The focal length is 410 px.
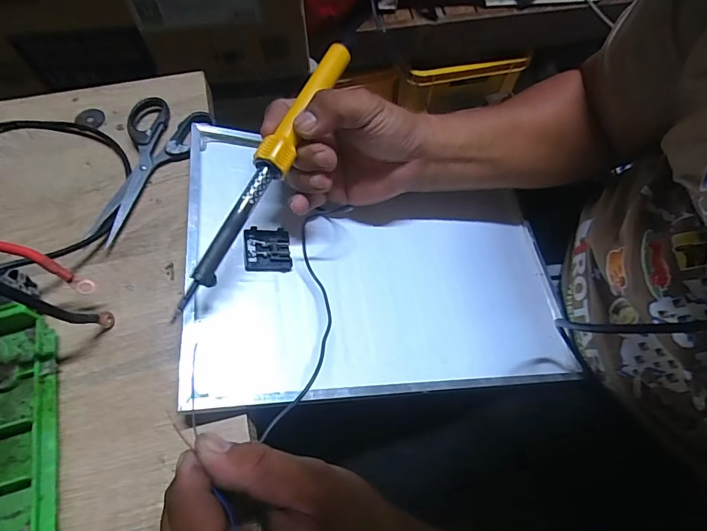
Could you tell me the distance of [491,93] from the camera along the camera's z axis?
3.924ft

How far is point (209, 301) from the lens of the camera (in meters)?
0.289

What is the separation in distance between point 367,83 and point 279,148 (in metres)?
0.913

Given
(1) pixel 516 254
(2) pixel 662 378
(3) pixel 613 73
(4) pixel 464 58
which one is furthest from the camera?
(4) pixel 464 58

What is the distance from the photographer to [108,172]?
35.2cm

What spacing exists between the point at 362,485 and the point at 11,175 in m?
0.376

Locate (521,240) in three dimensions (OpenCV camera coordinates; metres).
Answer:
(0.182, -0.027, 0.448)

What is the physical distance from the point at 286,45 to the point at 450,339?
1.469 ft

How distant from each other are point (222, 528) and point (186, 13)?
21.67 inches

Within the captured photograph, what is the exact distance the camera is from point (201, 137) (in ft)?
1.144

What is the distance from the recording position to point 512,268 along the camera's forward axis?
0.429 metres

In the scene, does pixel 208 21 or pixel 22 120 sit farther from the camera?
pixel 208 21

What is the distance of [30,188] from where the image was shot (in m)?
0.343

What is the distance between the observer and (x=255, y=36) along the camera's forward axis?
53.9 centimetres

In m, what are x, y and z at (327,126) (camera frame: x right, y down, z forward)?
(-0.018, -0.097, 0.288)

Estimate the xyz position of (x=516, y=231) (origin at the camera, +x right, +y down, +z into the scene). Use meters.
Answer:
(0.178, -0.037, 0.451)

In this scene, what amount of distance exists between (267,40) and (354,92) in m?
0.329

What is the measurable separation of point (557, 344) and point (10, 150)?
52.6 centimetres

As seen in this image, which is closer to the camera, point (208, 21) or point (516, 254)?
point (516, 254)

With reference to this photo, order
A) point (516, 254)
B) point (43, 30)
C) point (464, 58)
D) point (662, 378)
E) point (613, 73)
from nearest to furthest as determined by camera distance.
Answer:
point (662, 378) < point (613, 73) < point (516, 254) < point (43, 30) < point (464, 58)

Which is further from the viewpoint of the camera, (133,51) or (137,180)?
(133,51)

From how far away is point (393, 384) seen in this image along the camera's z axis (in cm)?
30.3

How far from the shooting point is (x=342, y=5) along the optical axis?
0.897 m
